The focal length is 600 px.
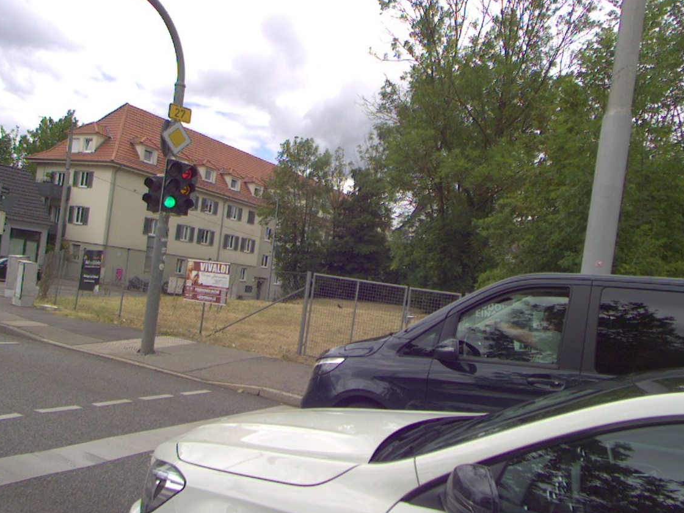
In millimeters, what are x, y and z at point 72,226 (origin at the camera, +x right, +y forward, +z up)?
(-22019, 48565, 2389)

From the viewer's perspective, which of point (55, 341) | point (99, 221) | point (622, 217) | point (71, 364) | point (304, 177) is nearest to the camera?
point (71, 364)

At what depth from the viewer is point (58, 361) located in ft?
28.8

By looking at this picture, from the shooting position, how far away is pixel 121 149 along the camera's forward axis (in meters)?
48.6

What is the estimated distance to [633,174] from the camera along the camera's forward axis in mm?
9536

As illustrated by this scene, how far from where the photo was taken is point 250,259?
63.7 meters

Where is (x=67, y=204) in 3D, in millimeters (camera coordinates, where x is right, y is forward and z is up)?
(-22663, 49002, 4130)

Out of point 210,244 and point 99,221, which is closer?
point 99,221

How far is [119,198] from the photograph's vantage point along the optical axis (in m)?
47.7

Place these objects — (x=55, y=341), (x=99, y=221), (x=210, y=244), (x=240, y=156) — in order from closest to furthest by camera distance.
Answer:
(x=55, y=341) < (x=99, y=221) < (x=210, y=244) < (x=240, y=156)

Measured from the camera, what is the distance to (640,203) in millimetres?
10947

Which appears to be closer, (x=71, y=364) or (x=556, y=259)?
(x=71, y=364)

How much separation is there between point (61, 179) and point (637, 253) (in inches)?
1938

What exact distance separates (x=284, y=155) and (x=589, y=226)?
114 ft

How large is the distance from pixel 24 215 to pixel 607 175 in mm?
41239

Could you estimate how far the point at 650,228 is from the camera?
1001 centimetres

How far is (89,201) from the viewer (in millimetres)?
47817

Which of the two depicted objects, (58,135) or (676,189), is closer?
(676,189)

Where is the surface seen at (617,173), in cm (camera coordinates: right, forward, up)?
(386, 870, 111)

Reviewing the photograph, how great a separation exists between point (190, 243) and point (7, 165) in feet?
52.6

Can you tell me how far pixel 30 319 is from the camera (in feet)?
41.0

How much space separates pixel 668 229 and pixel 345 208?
1360 inches

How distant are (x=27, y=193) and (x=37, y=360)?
39.2 m
